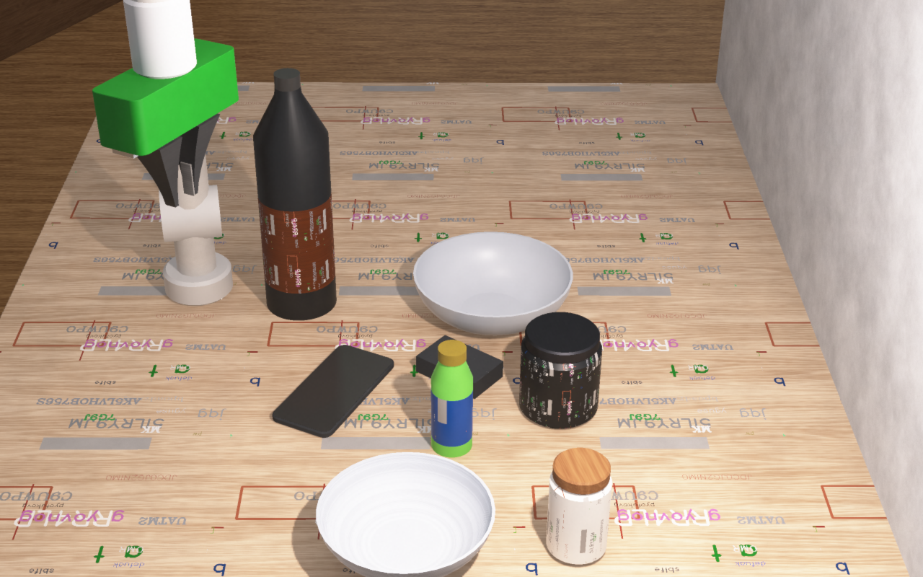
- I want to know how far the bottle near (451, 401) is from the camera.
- Roughly 4.8 feet.
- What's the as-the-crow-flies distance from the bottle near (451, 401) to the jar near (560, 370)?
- Roughly 0.4 feet.
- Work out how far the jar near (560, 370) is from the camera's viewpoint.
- Roughly 4.9 feet.
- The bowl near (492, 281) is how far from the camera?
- Roughly 5.8 feet.
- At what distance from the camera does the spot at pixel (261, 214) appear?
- Roughly 5.5 feet.
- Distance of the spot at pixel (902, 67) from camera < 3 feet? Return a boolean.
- False
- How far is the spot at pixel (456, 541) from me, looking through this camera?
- Roughly 4.5 feet.
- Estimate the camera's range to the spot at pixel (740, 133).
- Roughly 7.0 feet.
